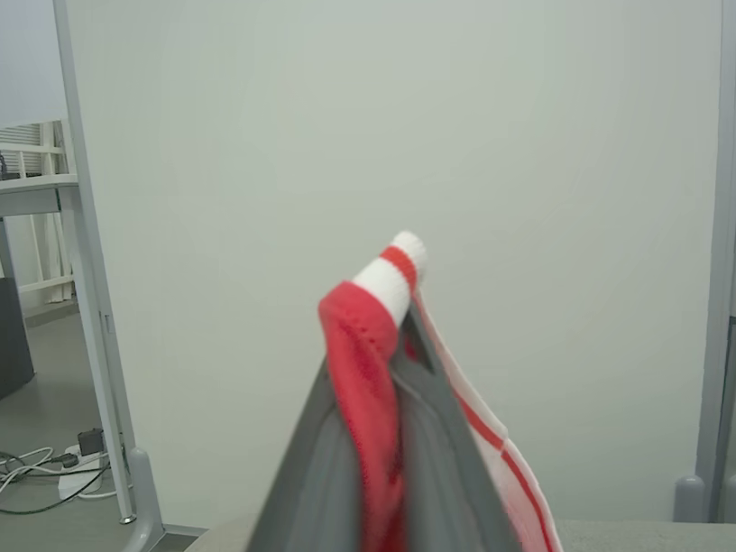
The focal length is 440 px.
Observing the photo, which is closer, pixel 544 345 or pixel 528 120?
pixel 528 120

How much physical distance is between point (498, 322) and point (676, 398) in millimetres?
278

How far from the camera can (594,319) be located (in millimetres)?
615

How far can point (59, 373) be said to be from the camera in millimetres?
1927

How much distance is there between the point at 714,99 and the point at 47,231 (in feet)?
12.230

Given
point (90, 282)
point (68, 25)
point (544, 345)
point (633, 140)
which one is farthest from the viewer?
point (90, 282)

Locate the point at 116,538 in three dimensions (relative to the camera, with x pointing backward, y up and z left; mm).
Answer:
(-953, -564, 538)

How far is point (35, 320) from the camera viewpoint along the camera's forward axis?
9.414 ft

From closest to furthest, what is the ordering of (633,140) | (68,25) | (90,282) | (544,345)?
(633,140)
(544,345)
(68,25)
(90,282)

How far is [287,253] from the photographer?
71.0cm

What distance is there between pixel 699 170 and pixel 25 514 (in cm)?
150.9

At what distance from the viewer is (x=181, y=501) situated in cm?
86.3

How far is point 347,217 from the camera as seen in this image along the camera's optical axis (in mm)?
675

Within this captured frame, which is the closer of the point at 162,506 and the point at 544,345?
the point at 544,345

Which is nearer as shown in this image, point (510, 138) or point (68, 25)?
point (510, 138)

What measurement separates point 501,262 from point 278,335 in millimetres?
378

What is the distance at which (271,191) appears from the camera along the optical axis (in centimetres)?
69.6

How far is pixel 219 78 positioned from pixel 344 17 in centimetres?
21.0

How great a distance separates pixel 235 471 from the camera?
81.5 cm

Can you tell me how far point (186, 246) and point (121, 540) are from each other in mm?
682

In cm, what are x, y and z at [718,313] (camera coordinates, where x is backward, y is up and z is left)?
(-57.8, -5.2, -48.7)

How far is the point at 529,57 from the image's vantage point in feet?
1.882

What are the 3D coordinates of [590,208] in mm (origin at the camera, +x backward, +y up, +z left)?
(-591, 92, -307)
